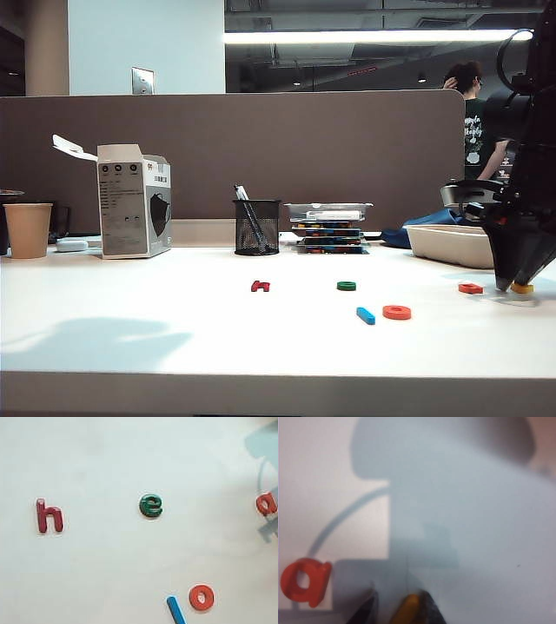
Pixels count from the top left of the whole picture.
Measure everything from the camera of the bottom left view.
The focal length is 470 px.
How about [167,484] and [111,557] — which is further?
[167,484]

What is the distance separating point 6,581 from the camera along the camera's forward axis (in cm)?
42.6

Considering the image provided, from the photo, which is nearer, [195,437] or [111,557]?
[111,557]

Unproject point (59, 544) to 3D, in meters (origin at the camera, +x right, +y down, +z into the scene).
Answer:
(-0.071, 0.021, 0.448)

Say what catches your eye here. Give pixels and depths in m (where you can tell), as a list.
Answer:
- blue bar [175, 611]: 0.441 m
- orange ring [202, 597]

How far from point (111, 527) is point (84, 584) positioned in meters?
0.062

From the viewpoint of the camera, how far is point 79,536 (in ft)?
1.491

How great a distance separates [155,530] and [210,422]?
0.505 ft

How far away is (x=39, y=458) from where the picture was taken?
18.76 inches

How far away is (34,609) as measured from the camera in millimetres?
421

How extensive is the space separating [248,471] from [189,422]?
0.283ft

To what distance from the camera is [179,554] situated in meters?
0.469

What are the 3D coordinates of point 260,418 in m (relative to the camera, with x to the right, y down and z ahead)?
(0.146, -0.124, 0.561)

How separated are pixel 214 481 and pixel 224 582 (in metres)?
0.114

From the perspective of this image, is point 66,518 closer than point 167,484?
Yes

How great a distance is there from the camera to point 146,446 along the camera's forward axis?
50.9cm

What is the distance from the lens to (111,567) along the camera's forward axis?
449 millimetres

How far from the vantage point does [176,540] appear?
1.556ft
